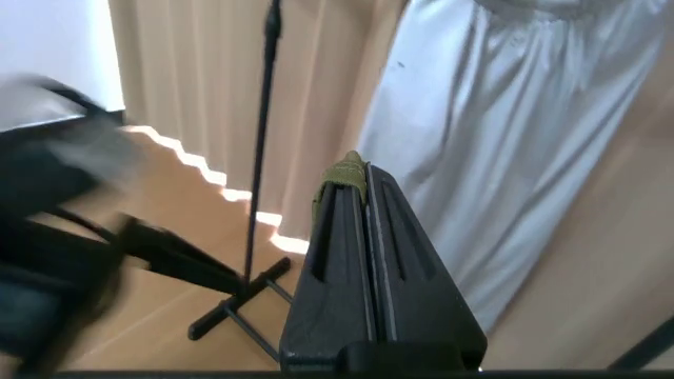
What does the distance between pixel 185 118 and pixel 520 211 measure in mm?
1145

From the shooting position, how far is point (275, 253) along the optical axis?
1163 millimetres

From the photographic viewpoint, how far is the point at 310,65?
0.878 meters

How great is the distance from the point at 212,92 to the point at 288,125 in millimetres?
298

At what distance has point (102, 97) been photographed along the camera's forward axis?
57.87 inches

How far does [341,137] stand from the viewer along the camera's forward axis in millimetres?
914

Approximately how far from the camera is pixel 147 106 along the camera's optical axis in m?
1.338

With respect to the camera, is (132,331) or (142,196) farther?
(142,196)

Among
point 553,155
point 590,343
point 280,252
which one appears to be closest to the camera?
point 553,155

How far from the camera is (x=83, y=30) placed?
1.287 meters

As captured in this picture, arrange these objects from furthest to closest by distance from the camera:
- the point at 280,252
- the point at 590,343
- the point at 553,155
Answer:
1. the point at 280,252
2. the point at 590,343
3. the point at 553,155

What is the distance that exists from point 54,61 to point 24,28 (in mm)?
131

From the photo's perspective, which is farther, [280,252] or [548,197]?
[280,252]

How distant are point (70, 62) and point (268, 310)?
4.171ft

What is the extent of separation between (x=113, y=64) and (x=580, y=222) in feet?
5.360

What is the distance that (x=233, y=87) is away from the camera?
104.7 centimetres

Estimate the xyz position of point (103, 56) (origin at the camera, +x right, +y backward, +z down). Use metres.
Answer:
(-0.941, -1.359, -0.547)

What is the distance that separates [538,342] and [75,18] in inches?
73.72

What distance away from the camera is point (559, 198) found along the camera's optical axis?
0.543m

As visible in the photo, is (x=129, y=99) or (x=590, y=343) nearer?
(x=590, y=343)

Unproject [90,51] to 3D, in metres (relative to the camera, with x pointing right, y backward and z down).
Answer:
(-0.981, -1.338, -0.560)

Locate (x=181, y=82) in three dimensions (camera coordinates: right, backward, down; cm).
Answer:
(-53.2, -116.4, -37.4)

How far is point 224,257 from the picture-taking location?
3.678ft
